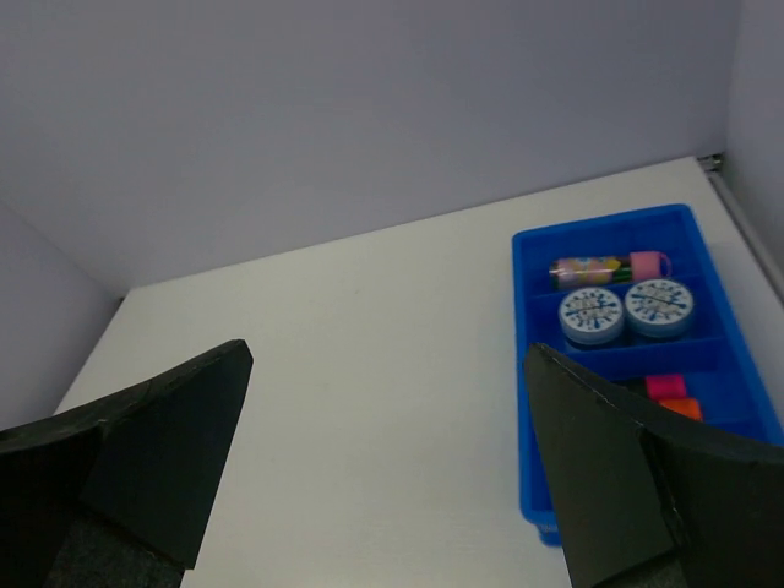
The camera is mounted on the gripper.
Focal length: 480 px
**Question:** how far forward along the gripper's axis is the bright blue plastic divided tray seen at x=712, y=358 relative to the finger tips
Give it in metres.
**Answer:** 0.169m

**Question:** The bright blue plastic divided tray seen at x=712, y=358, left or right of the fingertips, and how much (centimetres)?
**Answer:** 30.6cm to the right

